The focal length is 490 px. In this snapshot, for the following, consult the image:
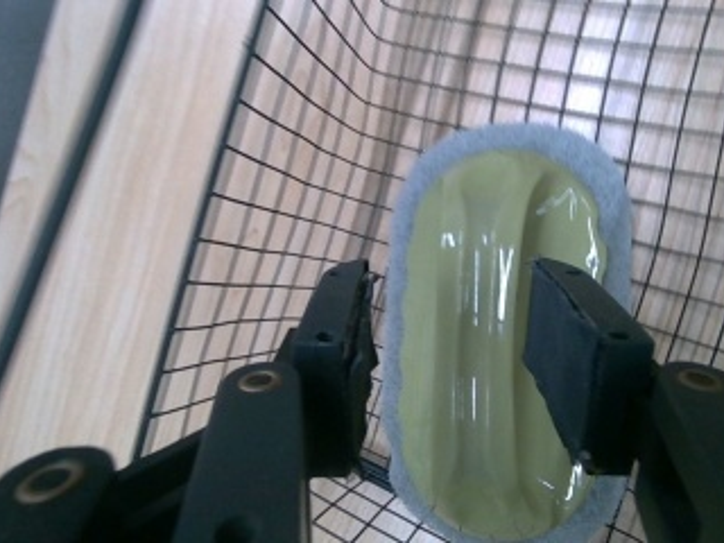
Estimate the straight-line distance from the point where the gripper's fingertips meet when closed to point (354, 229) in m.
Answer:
0.10

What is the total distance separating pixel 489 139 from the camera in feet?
0.51

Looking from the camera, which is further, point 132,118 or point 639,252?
point 132,118

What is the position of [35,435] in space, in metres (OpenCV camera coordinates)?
(-0.184, 0.093, 0.291)

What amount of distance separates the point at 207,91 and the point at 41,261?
0.14 m

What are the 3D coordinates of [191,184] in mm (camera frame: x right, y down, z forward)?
(-84, -43, 249)

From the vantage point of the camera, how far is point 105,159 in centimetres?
27.9

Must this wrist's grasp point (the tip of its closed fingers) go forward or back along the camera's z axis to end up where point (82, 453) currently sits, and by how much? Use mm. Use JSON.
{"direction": "back", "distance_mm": 51}

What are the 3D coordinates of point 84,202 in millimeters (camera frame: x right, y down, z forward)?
(-153, -38, 284)

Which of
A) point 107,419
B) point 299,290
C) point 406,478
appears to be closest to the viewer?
point 406,478

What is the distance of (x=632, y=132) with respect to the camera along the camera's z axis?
159mm

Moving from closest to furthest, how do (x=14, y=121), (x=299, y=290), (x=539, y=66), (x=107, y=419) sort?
(x=539, y=66) < (x=299, y=290) < (x=107, y=419) < (x=14, y=121)

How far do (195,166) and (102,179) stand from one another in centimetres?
6.7

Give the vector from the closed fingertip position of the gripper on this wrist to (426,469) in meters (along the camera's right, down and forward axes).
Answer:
(-0.001, 0.045, 0.018)

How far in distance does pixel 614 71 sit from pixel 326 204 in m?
0.12

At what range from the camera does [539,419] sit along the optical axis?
11.8 cm

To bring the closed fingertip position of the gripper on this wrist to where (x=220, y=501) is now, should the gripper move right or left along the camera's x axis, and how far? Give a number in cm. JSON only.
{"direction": "left", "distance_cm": 3.3}

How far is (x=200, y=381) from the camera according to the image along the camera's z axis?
239 mm

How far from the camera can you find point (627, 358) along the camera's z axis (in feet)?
0.23

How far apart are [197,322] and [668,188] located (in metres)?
0.20

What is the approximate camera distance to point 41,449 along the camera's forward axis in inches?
11.31

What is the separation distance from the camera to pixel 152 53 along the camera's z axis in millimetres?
267

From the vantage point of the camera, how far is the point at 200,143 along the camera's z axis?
0.25 m

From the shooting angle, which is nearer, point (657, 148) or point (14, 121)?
point (657, 148)

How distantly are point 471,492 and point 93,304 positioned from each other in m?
0.23

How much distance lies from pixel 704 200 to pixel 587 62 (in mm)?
62

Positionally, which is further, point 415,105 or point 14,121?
point 14,121
